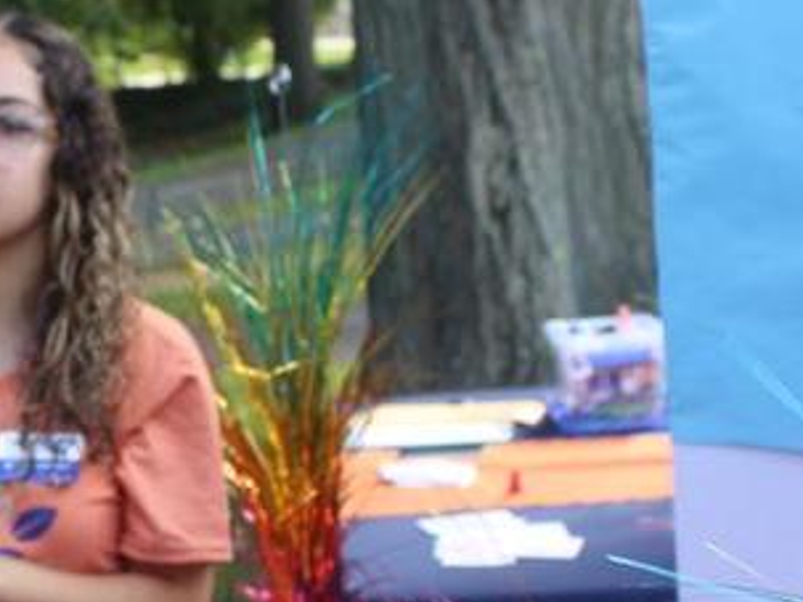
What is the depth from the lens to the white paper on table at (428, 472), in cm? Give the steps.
Edge pixels: (378, 473), (478, 470)
True size across the line of sight ≈ 18.0 cm
Size in pixels = √((478 − 378)² + (473 − 470)²) = 100 px
Focal length ≈ 2190 px
Depth = focal length × true size ÷ size in pixels = 2190 × 18.0 ÷ 100 = 394.2 cm
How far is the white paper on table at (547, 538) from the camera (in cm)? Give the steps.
Edge pixels: (521, 539), (584, 541)
True size across the line of sight ≈ 9.8 cm
Size in pixels = √((584 − 521)² + (541 − 539)²) = 63 px
Depth = focal length × true size ÷ size in pixels = 2190 × 9.8 ÷ 63 = 340.7 cm
